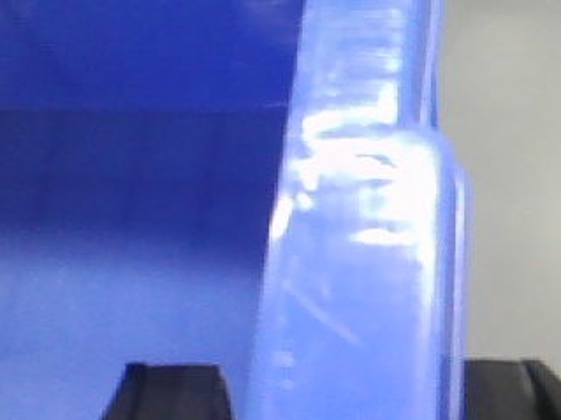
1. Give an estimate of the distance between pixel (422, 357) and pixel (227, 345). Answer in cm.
roughly 18.7 cm
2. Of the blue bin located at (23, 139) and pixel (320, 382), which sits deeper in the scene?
the blue bin located at (23, 139)
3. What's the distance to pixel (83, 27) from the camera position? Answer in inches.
roughly 10.7 in
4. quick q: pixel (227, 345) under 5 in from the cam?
nope
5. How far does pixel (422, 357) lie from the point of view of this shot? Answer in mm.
roughly 99 mm
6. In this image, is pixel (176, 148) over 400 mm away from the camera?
nope
